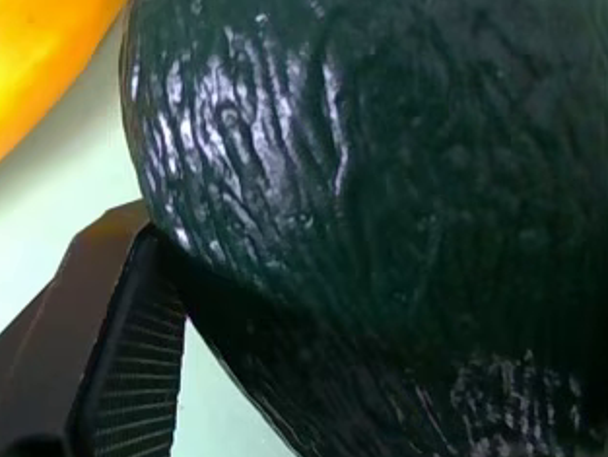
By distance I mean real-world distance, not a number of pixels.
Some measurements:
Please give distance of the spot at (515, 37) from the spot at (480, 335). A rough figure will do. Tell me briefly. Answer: Estimated: 1 inch.
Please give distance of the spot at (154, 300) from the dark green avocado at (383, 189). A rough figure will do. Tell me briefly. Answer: Estimated: 1 inch.
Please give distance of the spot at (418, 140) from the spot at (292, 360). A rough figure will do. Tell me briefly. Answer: Estimated: 1 inch.
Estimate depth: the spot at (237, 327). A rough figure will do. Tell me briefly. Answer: 3 inches, roughly.
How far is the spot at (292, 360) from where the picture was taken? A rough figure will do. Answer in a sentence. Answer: I'd say 3 inches.
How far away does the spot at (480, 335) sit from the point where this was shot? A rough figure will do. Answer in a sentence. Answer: The camera is 3 inches from the spot at (480, 335).
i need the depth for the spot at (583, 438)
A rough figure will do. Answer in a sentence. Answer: The depth is 3 inches.
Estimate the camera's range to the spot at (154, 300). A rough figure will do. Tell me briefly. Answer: 3 inches from the camera.
